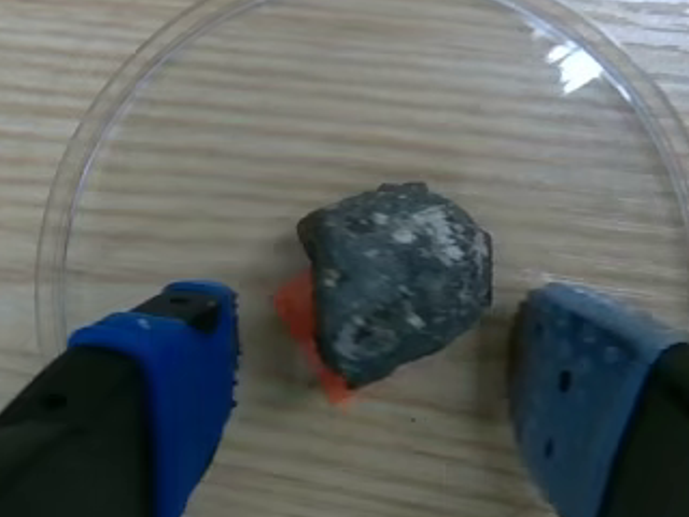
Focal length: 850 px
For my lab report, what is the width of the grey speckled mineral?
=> ~2.1 cm
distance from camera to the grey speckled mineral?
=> ~10.1 cm
